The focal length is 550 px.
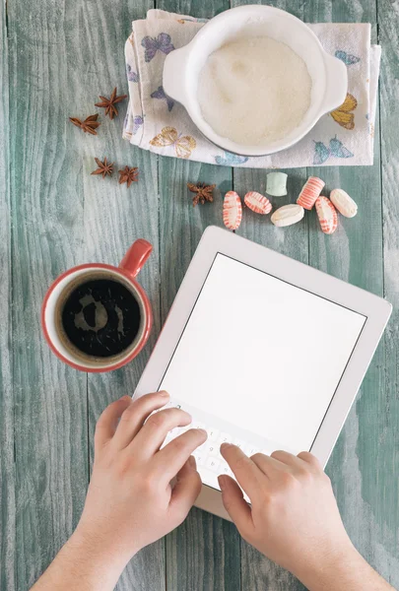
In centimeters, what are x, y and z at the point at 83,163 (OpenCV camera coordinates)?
(-16, -18, 73)

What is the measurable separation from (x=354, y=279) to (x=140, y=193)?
0.31 m

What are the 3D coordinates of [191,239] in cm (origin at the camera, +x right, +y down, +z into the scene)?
(-1, -7, 74)

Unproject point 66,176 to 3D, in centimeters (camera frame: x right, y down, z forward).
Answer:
(-18, -16, 73)

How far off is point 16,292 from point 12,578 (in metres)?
0.38

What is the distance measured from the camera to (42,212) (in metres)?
0.73

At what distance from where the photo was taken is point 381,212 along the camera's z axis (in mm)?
750

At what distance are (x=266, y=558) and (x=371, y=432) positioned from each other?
220mm

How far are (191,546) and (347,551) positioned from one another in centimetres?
24

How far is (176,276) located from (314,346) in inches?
8.0

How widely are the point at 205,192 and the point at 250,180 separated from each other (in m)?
0.06

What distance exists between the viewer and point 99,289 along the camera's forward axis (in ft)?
2.07

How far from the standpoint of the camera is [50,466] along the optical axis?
0.73 meters

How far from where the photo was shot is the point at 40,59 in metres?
0.73

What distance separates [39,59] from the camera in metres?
0.73

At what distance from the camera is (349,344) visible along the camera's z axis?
69 centimetres

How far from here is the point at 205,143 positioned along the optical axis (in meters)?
0.72

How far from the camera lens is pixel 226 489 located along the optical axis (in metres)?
0.58
